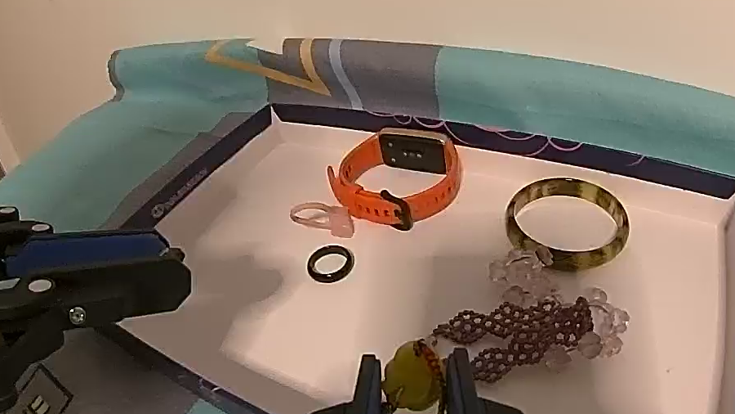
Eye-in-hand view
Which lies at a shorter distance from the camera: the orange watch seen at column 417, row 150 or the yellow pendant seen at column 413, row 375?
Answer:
It's the yellow pendant.
